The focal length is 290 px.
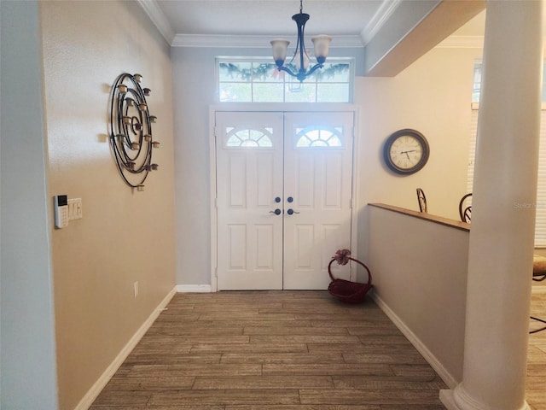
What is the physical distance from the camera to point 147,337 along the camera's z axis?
8.09 feet

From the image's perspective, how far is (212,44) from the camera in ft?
10.8

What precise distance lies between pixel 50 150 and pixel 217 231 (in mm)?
2154

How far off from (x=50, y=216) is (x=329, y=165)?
2.70 m

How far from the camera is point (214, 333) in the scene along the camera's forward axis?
2529 mm

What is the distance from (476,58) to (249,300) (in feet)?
12.5

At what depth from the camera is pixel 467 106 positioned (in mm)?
3357

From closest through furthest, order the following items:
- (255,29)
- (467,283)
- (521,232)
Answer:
(521,232), (467,283), (255,29)

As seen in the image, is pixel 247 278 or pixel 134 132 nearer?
pixel 134 132

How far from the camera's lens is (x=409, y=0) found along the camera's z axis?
2340mm

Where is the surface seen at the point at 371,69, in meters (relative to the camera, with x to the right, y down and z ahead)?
(1.07, -1.46, 3.14)

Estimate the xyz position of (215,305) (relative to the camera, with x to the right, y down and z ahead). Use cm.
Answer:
(-62, 107, 311)

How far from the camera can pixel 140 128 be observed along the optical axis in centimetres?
231

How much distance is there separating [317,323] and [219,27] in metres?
3.16

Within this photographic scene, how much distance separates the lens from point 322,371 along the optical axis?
2031 millimetres

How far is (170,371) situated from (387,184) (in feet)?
9.42

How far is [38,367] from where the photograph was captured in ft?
4.79

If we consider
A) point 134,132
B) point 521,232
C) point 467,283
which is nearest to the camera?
point 521,232

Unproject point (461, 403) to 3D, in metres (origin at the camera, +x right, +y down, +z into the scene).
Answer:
(1.04, 1.09, 1.60)

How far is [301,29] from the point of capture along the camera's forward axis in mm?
2119

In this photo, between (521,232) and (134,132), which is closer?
(521,232)

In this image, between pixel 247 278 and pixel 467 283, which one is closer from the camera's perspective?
pixel 467 283

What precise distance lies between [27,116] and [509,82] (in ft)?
7.56
